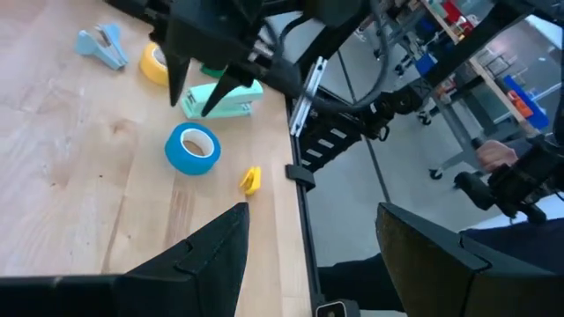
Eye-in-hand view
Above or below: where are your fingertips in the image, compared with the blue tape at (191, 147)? below
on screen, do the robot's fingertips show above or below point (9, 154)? below
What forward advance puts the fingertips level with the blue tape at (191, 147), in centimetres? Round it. 24
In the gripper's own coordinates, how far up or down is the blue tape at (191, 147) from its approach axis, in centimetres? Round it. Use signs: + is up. -5
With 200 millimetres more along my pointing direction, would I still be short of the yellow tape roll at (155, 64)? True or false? true
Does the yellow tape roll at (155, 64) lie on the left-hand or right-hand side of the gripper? left
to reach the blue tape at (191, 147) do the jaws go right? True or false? false
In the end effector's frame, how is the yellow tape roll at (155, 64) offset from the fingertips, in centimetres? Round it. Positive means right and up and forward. [-18, 5, 30]
